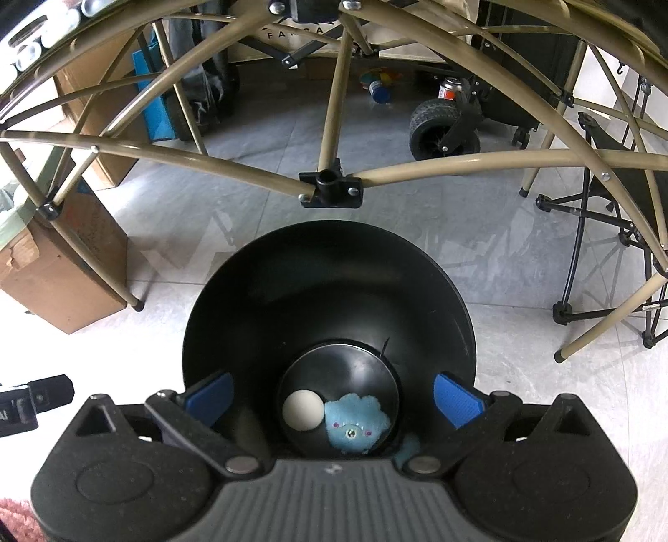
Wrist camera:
Query: Distance of the point at pixel x=443, y=125 relative to the black round trash bin at pixel x=330, y=292?
Result: 19.7 inches
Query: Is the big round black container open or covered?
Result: Open at the top
Query: i need the depth for the point at x=394, y=116
Result: 32.3 inches
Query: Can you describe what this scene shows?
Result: A black gripper with blue pads is held above an open round black container holding a white round object and a fluffy blue toy. Tan metal poles joined by black connectors cross the view above it. Cardboard boxes and a black wheel are visible on the grey tiled floor behind.
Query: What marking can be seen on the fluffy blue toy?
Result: A small face
